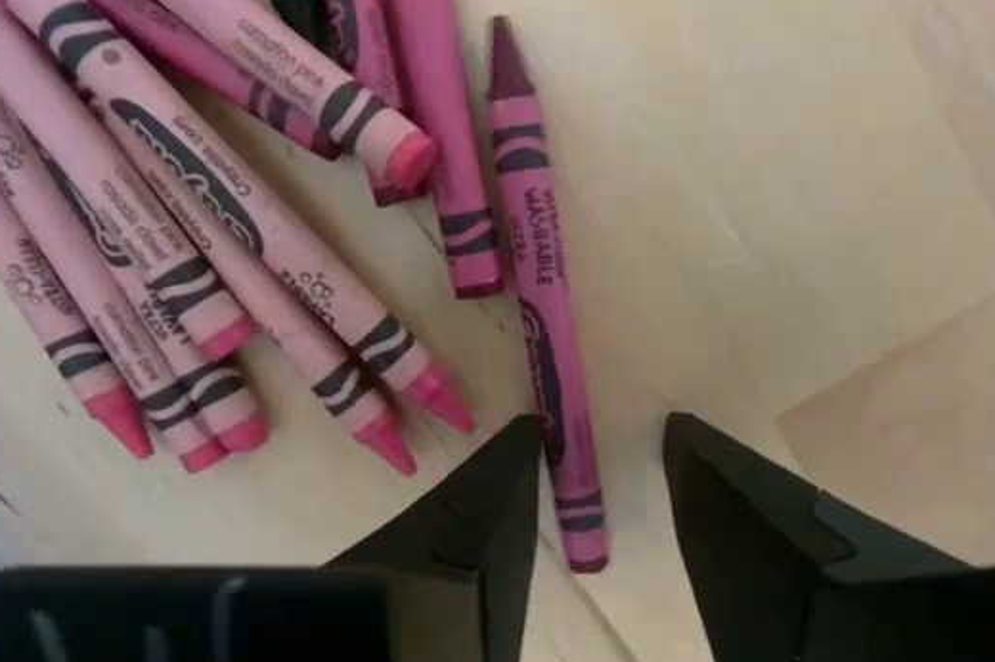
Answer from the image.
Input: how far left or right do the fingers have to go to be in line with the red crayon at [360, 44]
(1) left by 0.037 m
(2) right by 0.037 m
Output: (1) left by 0.037 m
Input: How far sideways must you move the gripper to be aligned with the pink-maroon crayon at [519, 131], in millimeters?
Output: left by 15 mm
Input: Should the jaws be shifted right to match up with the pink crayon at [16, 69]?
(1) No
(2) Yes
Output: (1) No
